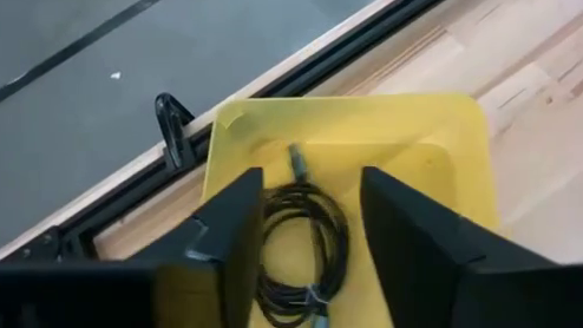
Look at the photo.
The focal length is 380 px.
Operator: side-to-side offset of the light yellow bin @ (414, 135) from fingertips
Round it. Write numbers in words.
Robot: Right: ten centimetres.
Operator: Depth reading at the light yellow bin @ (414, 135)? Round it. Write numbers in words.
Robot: Thirty-one centimetres.
